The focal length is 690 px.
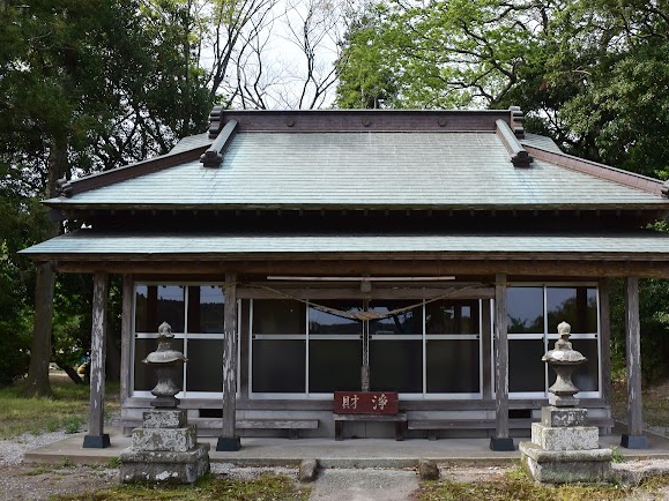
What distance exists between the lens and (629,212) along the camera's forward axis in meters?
11.1

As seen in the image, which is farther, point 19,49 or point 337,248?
point 19,49

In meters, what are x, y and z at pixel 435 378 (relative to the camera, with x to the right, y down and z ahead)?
(1.70, 2.16, 11.46)

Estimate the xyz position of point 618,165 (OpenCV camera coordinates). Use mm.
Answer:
(9909, -2965, 23458)

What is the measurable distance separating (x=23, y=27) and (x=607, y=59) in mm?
16343

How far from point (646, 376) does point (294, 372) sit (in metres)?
15.7

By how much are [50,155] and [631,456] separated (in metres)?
18.8

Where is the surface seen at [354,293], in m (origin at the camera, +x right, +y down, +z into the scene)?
(0.31, 0.69, 10.83)

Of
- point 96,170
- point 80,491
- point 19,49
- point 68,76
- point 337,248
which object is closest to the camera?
point 80,491

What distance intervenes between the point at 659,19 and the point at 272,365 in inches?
662

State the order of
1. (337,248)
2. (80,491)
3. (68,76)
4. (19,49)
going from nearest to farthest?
(80,491), (337,248), (19,49), (68,76)

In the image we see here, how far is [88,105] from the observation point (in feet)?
73.9

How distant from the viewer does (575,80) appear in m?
22.6

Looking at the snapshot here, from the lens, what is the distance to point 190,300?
11877mm

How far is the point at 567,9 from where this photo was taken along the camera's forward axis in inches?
868

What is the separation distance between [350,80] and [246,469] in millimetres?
22824

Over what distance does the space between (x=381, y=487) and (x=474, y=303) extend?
4.20 metres

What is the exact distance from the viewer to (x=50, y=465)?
9.95 meters

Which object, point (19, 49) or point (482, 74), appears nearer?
point (19, 49)

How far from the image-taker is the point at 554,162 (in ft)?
41.7

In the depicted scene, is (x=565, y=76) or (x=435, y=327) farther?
(x=565, y=76)

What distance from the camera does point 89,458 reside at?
32.9 ft

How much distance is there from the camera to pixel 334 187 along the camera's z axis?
11750mm
